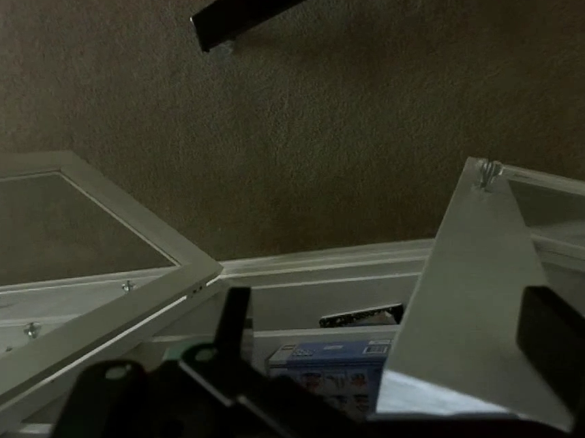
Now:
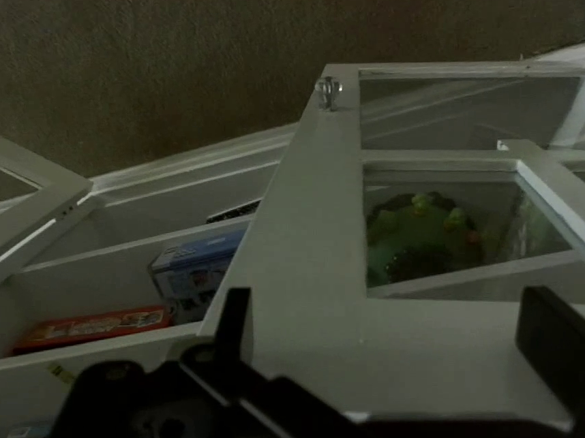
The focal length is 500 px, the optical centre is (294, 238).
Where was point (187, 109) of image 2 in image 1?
[319, 213]
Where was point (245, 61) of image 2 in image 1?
[380, 177]
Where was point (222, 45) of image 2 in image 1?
[362, 161]
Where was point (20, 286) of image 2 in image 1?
[145, 354]
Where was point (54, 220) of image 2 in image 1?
[185, 297]
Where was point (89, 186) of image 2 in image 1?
[219, 269]
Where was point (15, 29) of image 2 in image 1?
[187, 129]
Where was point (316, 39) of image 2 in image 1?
[453, 165]
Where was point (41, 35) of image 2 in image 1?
[207, 135]
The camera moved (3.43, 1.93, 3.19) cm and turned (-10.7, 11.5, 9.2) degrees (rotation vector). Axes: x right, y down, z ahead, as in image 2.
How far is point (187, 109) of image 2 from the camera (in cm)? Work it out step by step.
In image 1: (319, 213)
Lens distortion: small
With the camera's turn undone = (319, 213) rotated by (10.7, -11.5, -9.2) degrees = (205, 121)
Shift in x = 205 - 187 = 18 px
Pixels from centre = 205 - 294 = -89 px
Depth = (focal length × move right - pixels from centre × move ahead) / shift = (500 × 3.43 - (-89) × 3.19) / 18 = (1715 - (-283.91)) / 18 = 1998.91 / 18 = 111.1 cm
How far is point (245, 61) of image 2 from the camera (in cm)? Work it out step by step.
In image 1: (380, 177)
Lens distortion: small
With the camera's turn undone = (380, 177) rotated by (10.7, -11.5, -9.2) degrees = (262, 75)
Shift in x = 262 - 245 = 17 px
Pixels from centre = 262 - 294 = -32 px
Depth = (focal length × move right - pixels from centre × move ahead) / shift = (500 × 3.43 - (-32) × 3.19) / 17 = (1715 - (-102.08)) / 17 = 1817.08 / 17 = 106.9 cm
